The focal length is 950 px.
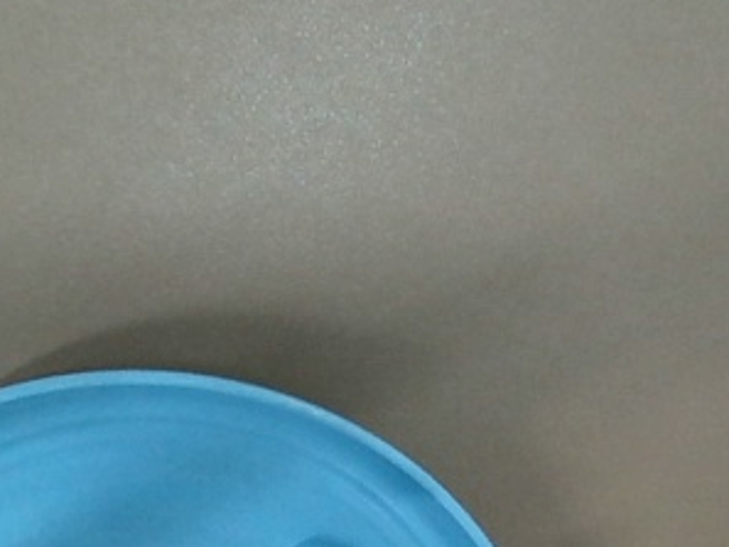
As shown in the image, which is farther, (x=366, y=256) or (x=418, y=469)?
(x=366, y=256)

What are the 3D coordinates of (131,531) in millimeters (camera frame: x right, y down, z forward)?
(-56, 62, 228)

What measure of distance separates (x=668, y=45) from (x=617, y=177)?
36 millimetres

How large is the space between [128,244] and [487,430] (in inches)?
3.92

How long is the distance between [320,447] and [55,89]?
0.103m

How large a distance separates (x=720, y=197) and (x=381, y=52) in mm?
95

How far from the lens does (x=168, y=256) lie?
9.09 inches

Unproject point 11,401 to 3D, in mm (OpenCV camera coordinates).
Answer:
(-74, 27, 203)

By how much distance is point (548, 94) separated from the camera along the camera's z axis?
0.239 metres

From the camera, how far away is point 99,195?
22.9 centimetres

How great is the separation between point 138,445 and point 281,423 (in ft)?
0.113

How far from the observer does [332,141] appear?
0.234m

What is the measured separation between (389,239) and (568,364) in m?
0.057

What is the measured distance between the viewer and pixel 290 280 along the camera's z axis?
0.234 meters

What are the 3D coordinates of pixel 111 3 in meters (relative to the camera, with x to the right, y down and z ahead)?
(-0.057, -0.061, 0.227)

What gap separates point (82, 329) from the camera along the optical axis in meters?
0.230

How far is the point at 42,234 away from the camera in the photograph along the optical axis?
0.228 metres

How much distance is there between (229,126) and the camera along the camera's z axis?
0.758 feet

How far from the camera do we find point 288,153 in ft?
0.764

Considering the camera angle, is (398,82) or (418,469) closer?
(418,469)
